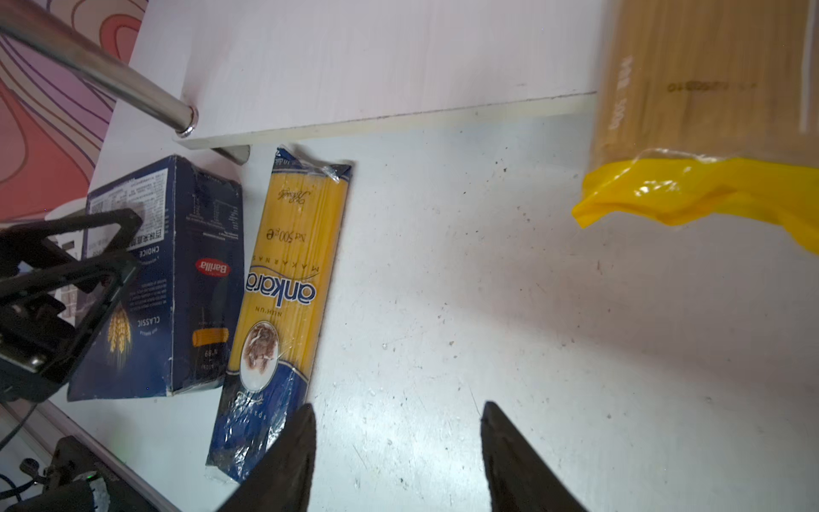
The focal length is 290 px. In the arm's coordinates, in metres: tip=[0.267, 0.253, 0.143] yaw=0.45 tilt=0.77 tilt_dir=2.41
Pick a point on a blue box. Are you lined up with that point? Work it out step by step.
Blue box: at (176, 274)
Spot straight below the gripper: (458, 369)
Gap right in the image ≈ -0.224 m
Gap up in the image ≈ 0.068 m
Image right, in the arm's axes = (cos(yaw), sin(yaw)) = (cos(0.45), sin(0.45)) = (0.900, 0.435)
Image up, in the arm's axes = (-sin(yaw), cos(yaw)) = (-0.435, 0.900)
Move = gap right × image right + gap up × image up = -0.224 × (0.900, 0.435) + 0.068 × (-0.435, 0.900) = (-0.231, -0.036) m
New position = tip + move = (0.267, 0.253) + (-0.231, -0.036) = (0.036, 0.217) m
Length of the move = √((-0.231)² + (-0.036)²) = 0.234 m
Lined up (within 0.02 m)? 0.234 ≥ 0.02, so no
